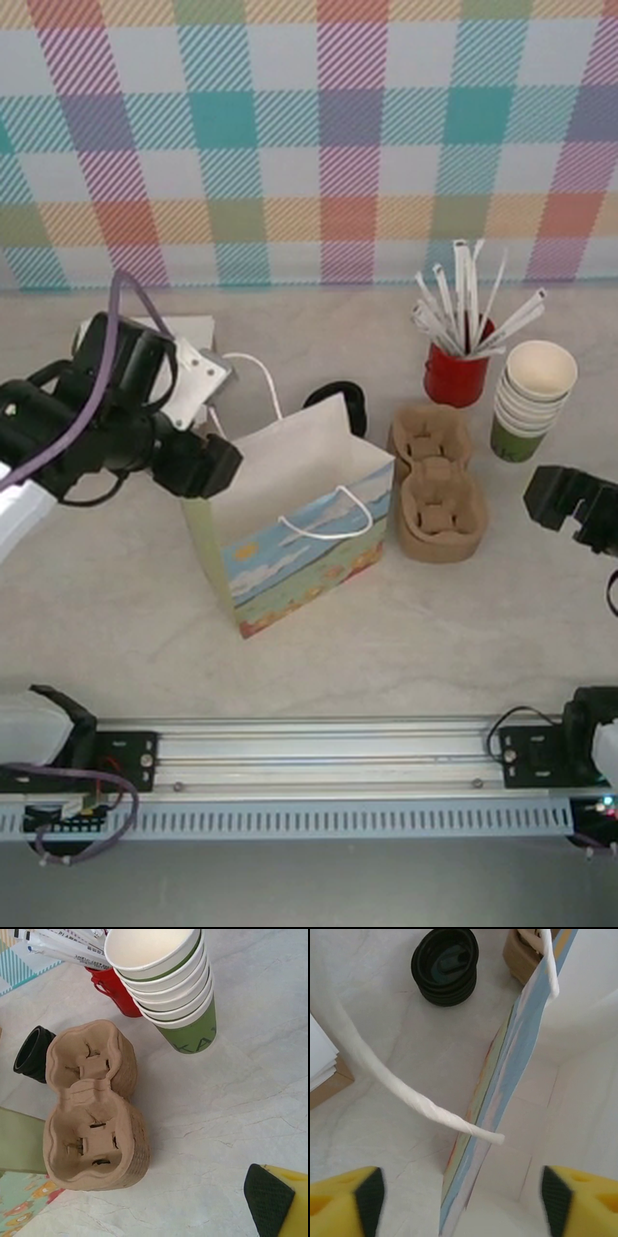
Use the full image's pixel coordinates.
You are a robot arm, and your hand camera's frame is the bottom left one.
| the takeout coffee cups at (181,999) horizontal side vs hand | Right. |
| hand-cam up/down offset from the gripper's centerline to the takeout coffee cups at (181,999) | Up by 4 centimeters. |
| hand lateral shift for the brown cup carriers at (91,1115) | Left by 3 centimeters. |
